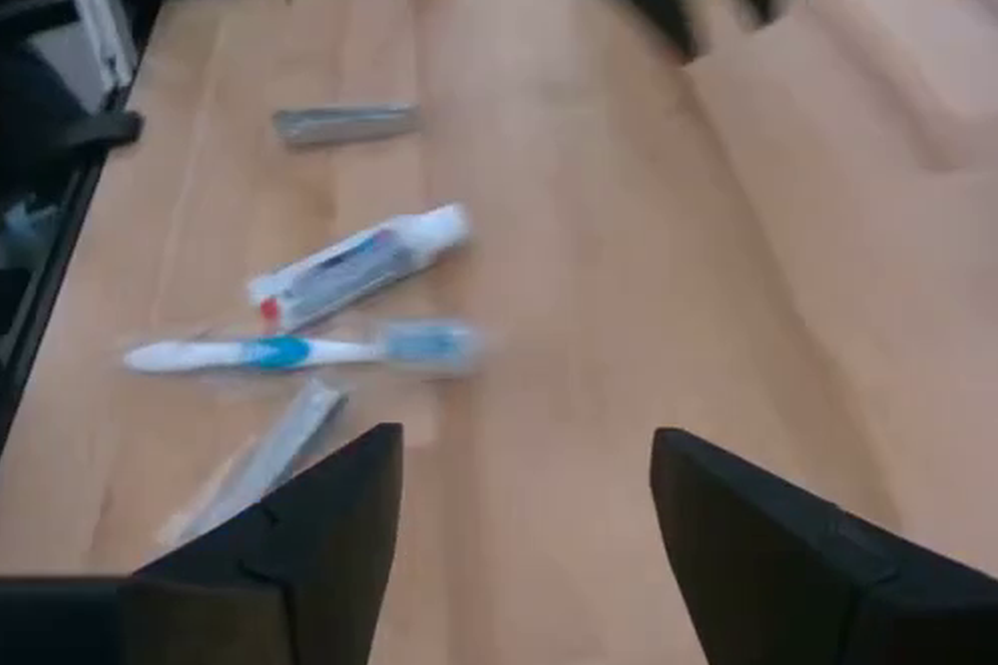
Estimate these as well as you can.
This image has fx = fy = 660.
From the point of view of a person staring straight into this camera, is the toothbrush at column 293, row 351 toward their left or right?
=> right
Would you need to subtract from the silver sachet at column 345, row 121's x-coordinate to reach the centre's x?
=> no
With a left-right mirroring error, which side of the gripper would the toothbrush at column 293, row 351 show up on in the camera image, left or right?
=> right
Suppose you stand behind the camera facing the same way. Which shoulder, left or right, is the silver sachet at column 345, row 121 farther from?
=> right
